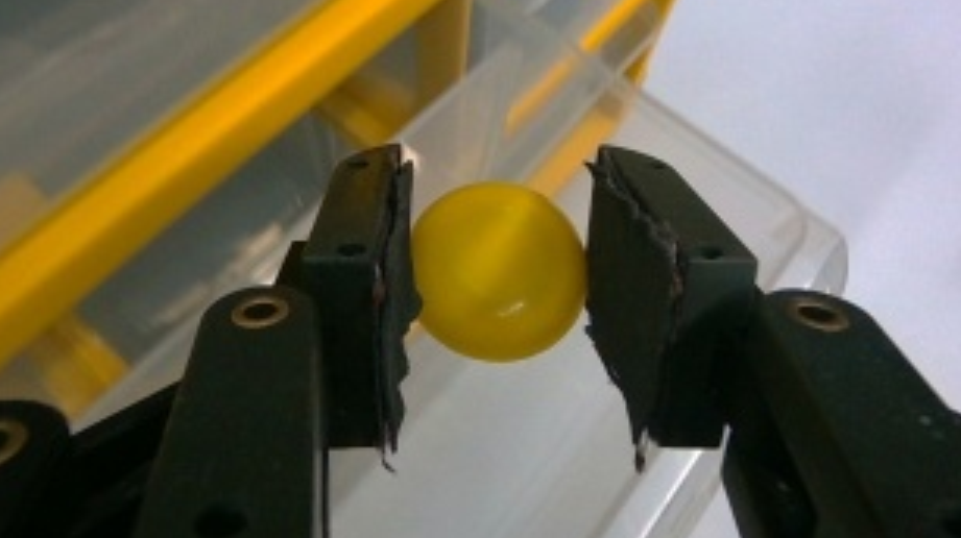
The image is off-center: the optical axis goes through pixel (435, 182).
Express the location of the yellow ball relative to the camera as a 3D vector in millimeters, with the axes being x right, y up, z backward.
8, -9, -89
